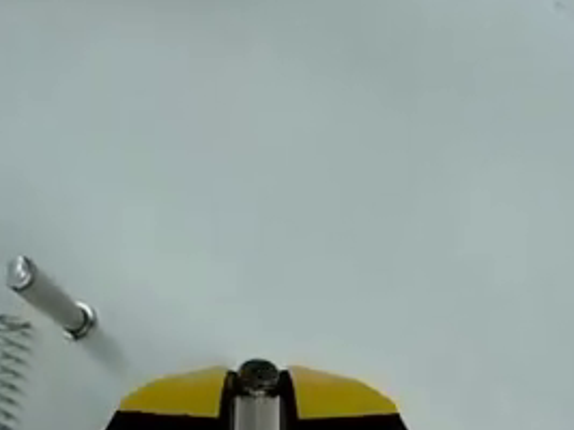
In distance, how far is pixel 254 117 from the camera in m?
0.23

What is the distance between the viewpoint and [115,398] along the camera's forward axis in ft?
0.53

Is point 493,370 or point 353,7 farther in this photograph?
point 353,7

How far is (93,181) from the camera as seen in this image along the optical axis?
0.686ft

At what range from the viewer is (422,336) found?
0.18 m

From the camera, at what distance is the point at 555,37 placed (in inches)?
11.81

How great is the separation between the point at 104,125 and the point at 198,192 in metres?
0.07

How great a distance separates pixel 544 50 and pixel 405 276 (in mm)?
225

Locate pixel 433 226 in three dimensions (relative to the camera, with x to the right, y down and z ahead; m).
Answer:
(0.069, 0.006, 0.209)

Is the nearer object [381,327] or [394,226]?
[381,327]

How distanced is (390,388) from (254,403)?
82 millimetres

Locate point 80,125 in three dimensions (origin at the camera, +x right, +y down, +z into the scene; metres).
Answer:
(-0.111, -0.047, 0.226)

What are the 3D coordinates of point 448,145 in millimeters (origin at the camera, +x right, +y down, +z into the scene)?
(88, -36, 234)

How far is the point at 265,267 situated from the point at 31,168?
0.434 ft

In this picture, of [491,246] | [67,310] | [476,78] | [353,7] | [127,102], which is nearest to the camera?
[67,310]

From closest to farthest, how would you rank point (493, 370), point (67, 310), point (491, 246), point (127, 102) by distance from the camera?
point (67, 310)
point (493, 370)
point (491, 246)
point (127, 102)

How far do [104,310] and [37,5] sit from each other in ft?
0.82

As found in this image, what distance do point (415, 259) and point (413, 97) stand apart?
3.98 inches

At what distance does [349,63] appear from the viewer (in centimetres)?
26.1

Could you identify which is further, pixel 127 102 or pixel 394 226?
pixel 127 102

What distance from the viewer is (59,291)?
145 millimetres

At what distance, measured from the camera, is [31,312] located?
174mm

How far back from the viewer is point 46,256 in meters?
0.19
